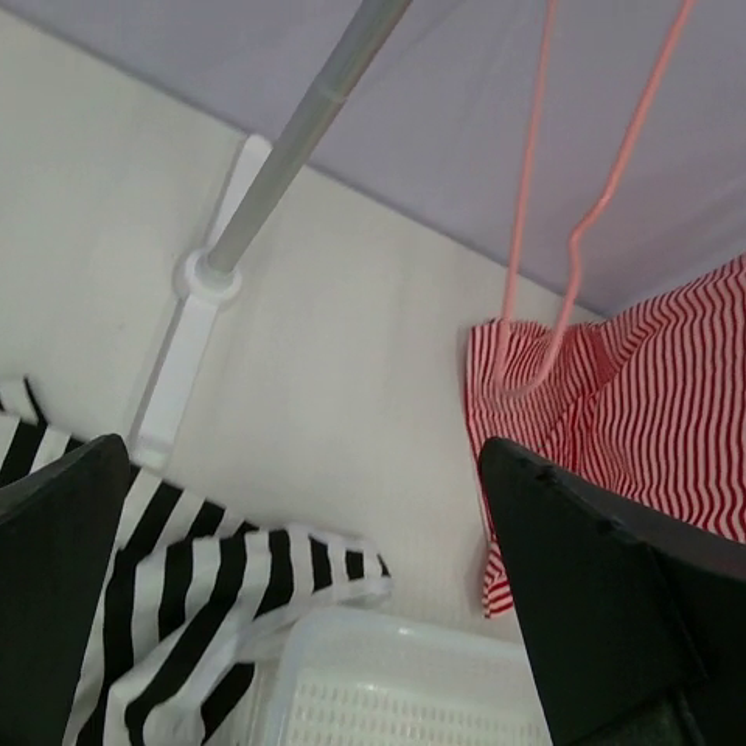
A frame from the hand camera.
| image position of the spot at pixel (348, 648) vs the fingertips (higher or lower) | lower |
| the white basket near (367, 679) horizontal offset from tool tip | right 43 millimetres |
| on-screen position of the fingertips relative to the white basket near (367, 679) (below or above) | above |
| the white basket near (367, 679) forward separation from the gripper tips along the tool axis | 50 millimetres |
